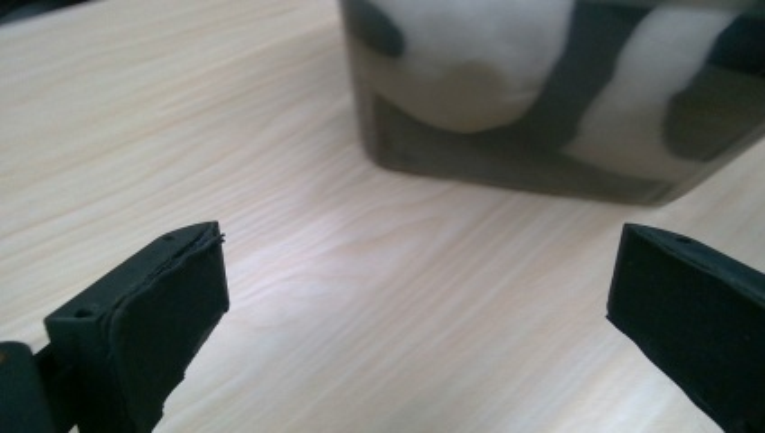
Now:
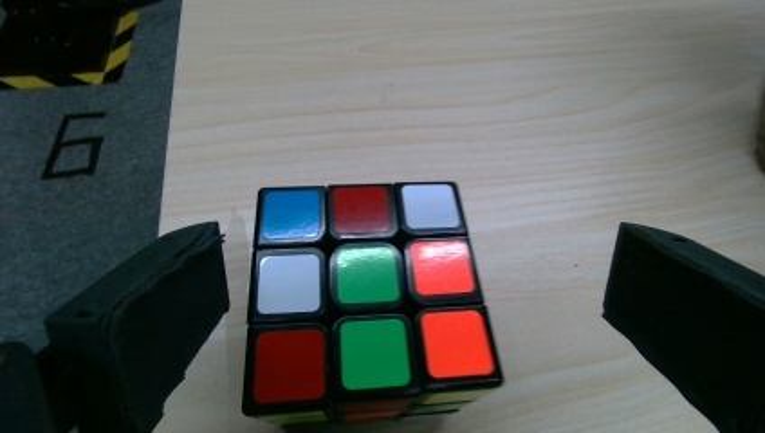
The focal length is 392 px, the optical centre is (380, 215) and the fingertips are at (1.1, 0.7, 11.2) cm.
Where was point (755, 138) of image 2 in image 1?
[364, 129]
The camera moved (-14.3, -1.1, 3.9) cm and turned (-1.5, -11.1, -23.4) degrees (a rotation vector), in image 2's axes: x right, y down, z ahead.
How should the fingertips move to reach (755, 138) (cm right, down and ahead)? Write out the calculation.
Same point in image 1: (364, 129)
Lens distortion: small
Without the rotation = (364, 129) rotated by (1.5, 11.1, 23.4) degrees = (477, 133)
Disparity in x = 477 - 755 = -278 px
Pixels from centre = 477 - 380 = 97 px
Depth = (focal length × move right - pixels from centre × move ahead) / disparity = (392 × (-14.3) - 97 × 3.9) / (-278) = (-5605.6 - 378.3) / (-278) = -5983.9 / (-278) = 21.5 cm
Right of the camera ≈ 20.7 cm
Down from the camera ≈ -4.3 cm
Offset = (right, down, depth) - fingertips = (20.7, -4.3, 21.5) - (1.1, 0.7, 11.2) = (19.6, -5.0, 10.3) cm
Between the fingers? no
